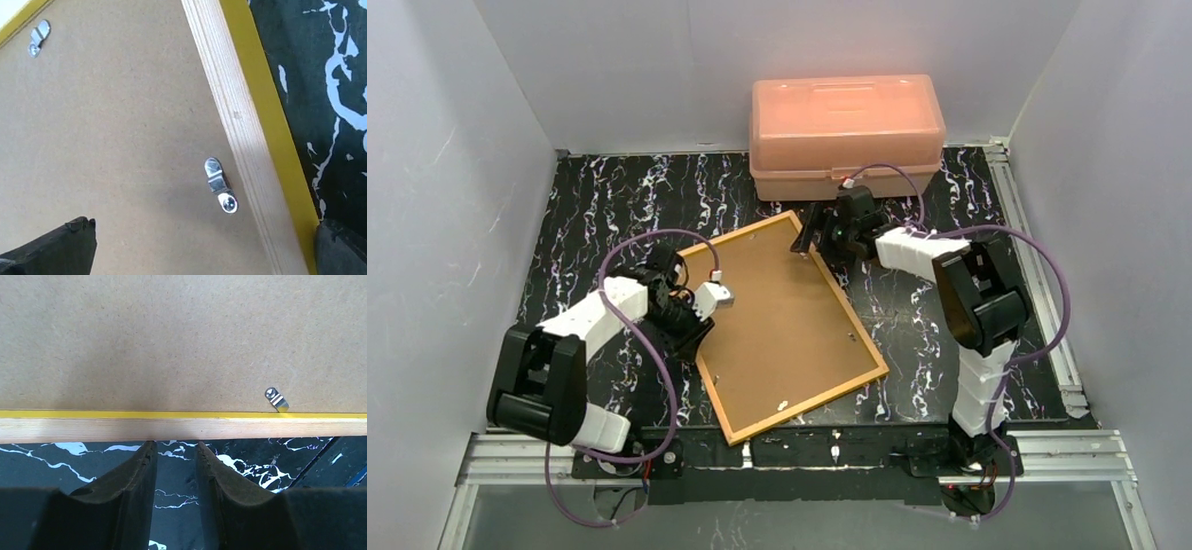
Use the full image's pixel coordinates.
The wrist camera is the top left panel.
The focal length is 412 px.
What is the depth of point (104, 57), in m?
0.185
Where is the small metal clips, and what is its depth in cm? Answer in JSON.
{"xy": [221, 184], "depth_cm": 16.5}
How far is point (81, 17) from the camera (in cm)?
18.7
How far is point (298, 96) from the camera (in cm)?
14.7
